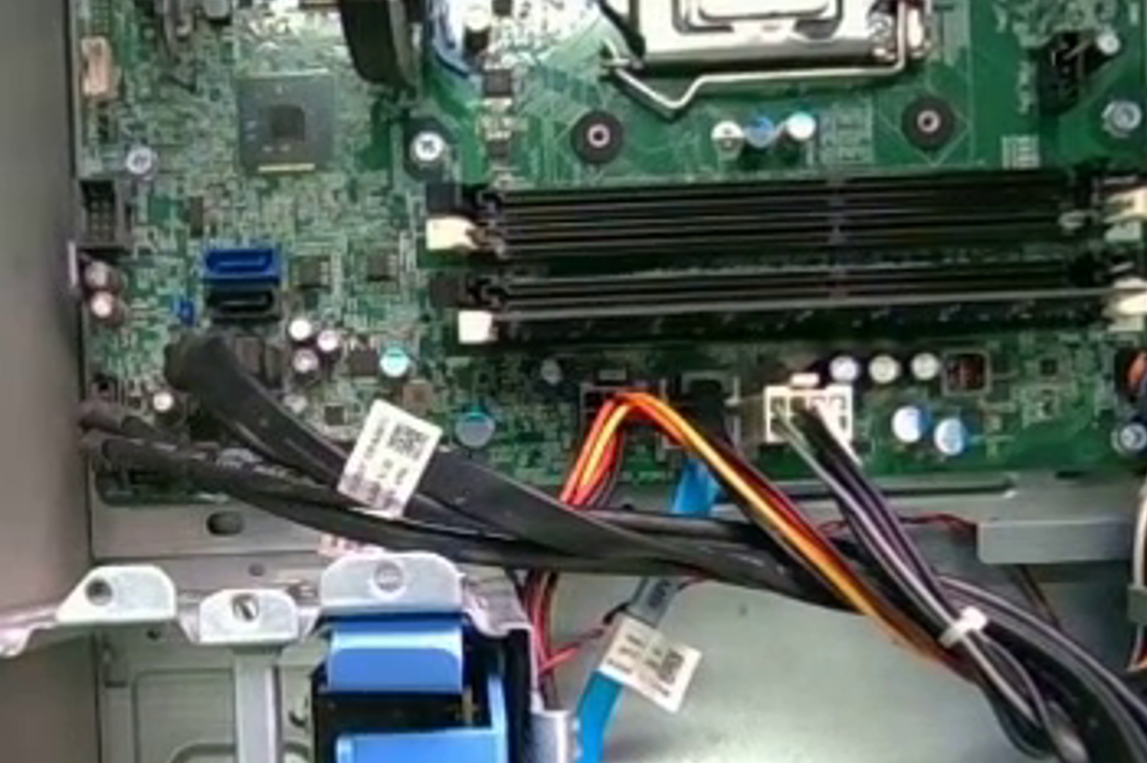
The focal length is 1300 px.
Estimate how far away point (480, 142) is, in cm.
29.6
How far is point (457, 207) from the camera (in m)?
0.288
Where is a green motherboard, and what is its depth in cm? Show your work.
Position in the image: (234, 129)
Endpoints: (77, 130), (1145, 130)
Size in the image = 1145 − 77 = 1068 px
True size ≈ 24.4 cm
Depth = focal length × true size ÷ size in the image = 1300 × 24.4 ÷ 1068 = 29.7 cm
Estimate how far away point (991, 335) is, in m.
0.294
